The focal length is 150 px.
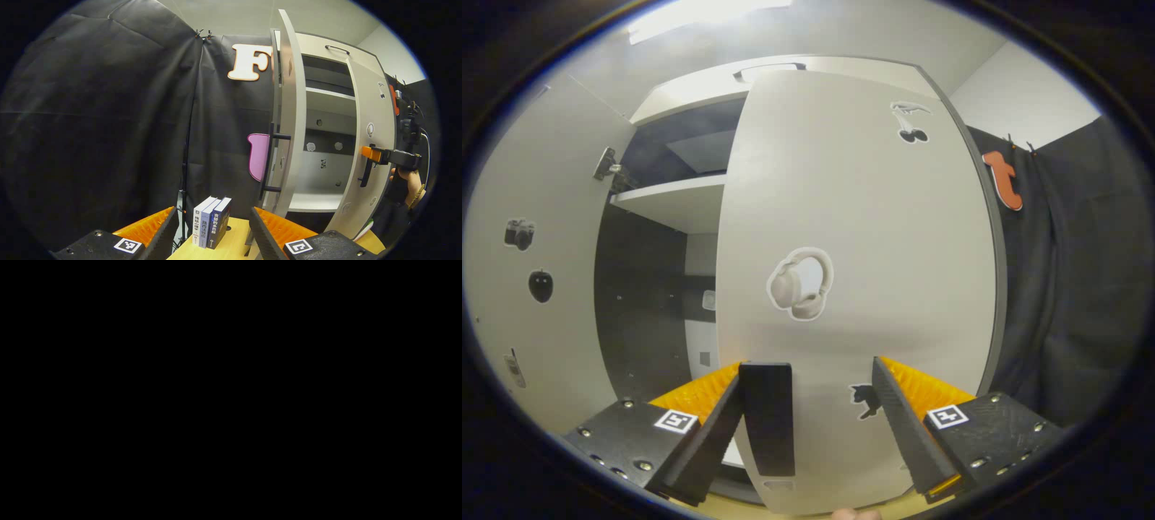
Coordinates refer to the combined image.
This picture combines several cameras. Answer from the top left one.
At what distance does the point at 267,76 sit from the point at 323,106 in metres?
0.341

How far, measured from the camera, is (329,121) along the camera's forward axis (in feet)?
2.043

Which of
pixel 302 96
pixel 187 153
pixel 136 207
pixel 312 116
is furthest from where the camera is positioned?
pixel 187 153

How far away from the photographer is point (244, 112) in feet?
2.543

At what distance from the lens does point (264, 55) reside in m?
0.744

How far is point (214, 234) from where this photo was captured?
47.8 cm

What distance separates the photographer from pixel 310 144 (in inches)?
24.94

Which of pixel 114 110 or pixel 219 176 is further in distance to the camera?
pixel 219 176

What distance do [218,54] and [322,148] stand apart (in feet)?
2.667

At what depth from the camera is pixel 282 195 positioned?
188 mm

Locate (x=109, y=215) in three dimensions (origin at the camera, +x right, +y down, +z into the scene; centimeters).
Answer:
(-42.5, 33.5, 31.1)

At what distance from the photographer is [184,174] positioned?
0.777 m

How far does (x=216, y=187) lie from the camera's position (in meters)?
0.800

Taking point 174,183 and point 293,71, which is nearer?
point 293,71

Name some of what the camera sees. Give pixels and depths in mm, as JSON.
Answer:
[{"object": "cabinet shelves", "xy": [322, 200], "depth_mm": 441}]

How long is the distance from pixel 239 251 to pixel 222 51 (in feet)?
4.028

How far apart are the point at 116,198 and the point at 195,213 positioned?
0.314 metres

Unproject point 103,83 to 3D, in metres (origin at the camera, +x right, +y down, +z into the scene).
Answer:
(-0.355, -0.165, 0.292)
